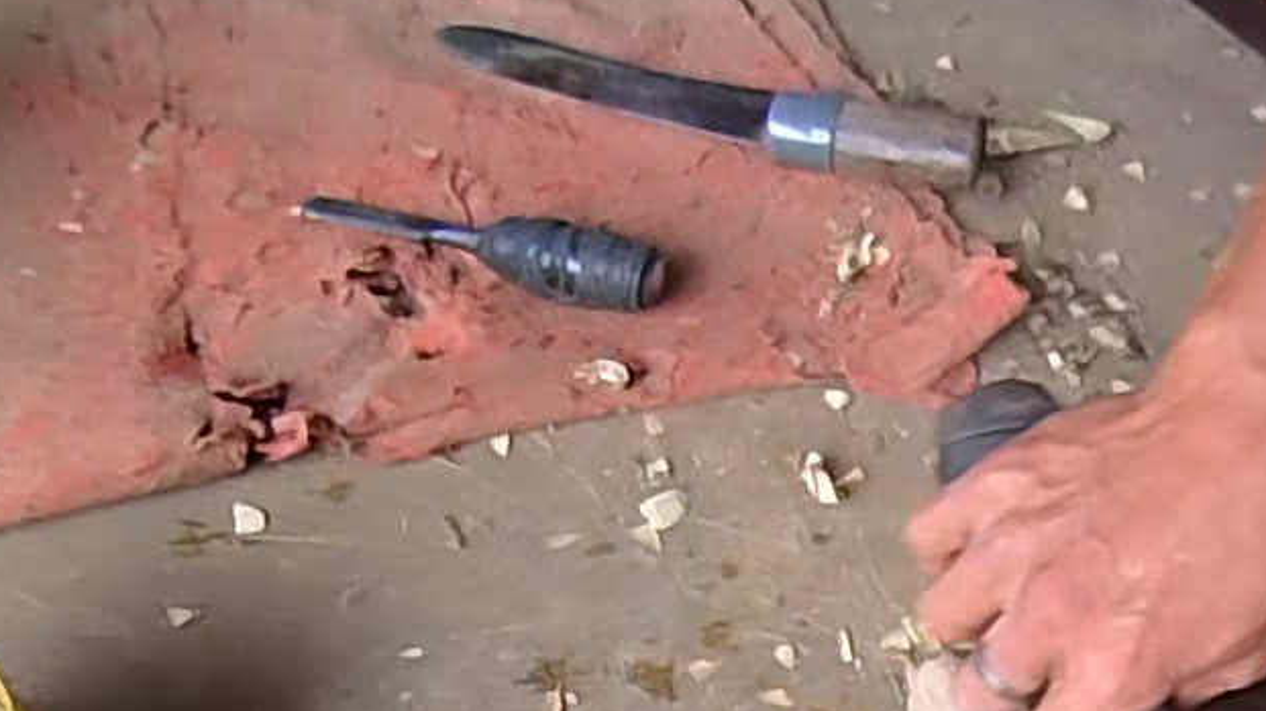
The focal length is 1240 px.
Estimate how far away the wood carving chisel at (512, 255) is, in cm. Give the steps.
Edge pixels: (298, 209), (666, 282)
Actual span across the line of sight ≈ 18.4 cm
Apparent span = √((666 - 298)² + (282 - 209)²) = 375 px
Distance = focal length · actual span / apparent span = 1240 · 18.4 / 375 = 60.8 cm
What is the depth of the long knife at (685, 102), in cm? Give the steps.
Edge pixels: (448, 49), (985, 151)
Actual span across the line of sight ≈ 29.9 cm
Apparent span = √((985 - 448)² + (151 - 49)²) = 547 px
Distance = focal length · actual span / apparent span = 1240 · 29.9 / 547 = 67.8 cm
